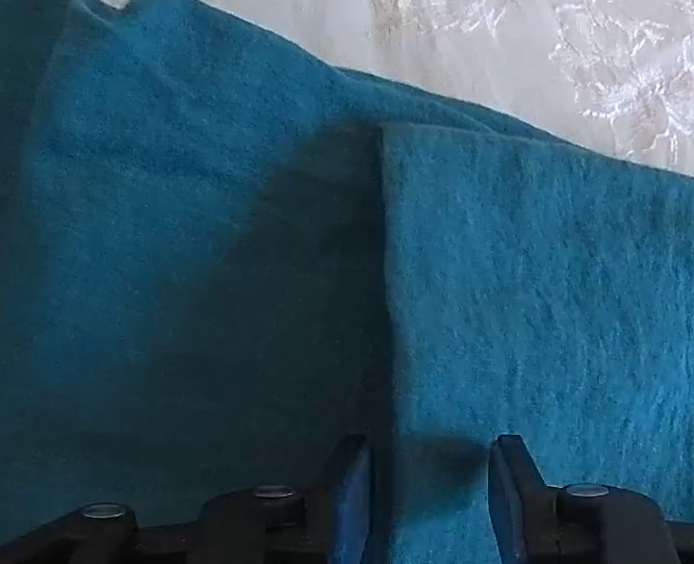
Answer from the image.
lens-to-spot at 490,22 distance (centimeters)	25.4
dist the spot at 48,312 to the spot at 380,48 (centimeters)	13.2
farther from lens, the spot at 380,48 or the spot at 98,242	spot at 380,48
